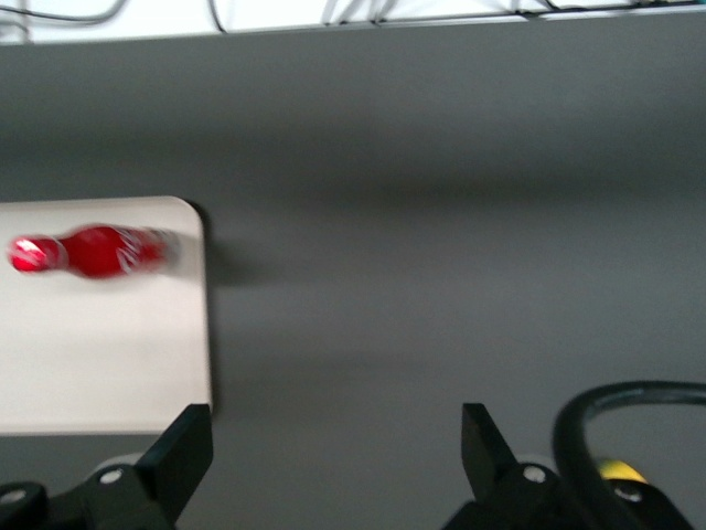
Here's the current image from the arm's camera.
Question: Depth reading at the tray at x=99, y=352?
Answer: 49.1 cm

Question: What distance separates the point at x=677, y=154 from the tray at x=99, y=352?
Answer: 69.5 cm

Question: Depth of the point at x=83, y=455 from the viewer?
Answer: 49.7 cm

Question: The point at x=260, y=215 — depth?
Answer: 48.2 cm

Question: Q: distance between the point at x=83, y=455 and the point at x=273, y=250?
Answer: 33.2 cm

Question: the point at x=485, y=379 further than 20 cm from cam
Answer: yes

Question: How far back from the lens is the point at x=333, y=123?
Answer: 47.7 cm

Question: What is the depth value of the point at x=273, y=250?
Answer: 48.3 cm

